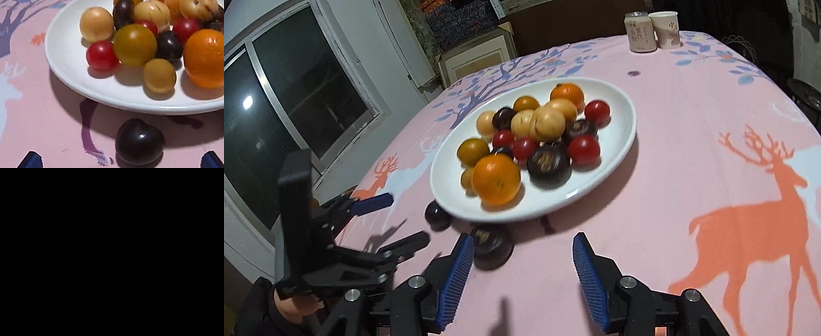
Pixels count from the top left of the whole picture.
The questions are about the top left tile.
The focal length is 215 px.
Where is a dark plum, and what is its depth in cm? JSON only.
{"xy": [139, 141], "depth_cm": 13.2}
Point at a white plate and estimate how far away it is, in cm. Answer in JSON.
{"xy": [68, 55], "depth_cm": 21.3}
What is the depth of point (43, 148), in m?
0.165
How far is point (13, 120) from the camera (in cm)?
19.0
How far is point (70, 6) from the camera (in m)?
0.256
